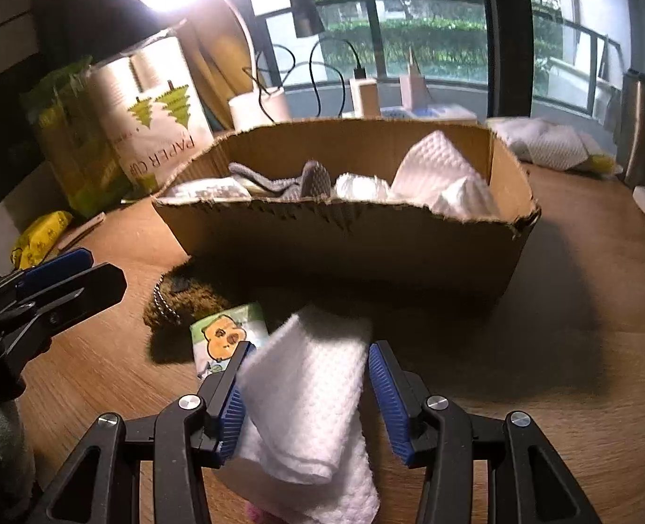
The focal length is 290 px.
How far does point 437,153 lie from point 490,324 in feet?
0.35

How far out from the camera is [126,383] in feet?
0.52

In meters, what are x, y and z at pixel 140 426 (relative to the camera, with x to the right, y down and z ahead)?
(-0.053, 0.048, 0.062)

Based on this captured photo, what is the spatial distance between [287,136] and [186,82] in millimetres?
200

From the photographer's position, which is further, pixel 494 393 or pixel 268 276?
pixel 268 276

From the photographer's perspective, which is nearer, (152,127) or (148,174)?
(152,127)

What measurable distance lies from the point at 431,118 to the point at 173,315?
37.5cm

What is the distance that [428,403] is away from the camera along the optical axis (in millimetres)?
74

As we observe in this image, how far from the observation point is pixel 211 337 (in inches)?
5.89

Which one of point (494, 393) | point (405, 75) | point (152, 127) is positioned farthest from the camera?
point (405, 75)

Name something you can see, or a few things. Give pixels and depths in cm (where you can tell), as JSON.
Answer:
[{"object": "folded white cloth", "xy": [305, 415], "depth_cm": 10.0}, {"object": "wooden desk", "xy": [575, 387]}]

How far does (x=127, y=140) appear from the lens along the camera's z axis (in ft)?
0.99

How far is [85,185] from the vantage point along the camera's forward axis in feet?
1.08

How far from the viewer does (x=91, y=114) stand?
282mm

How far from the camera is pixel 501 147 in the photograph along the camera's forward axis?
0.577 feet

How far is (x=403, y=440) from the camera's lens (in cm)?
6.9

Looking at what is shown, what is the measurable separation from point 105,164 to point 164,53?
194 mm

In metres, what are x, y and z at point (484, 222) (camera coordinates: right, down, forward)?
(0.076, -0.019, 0.120)
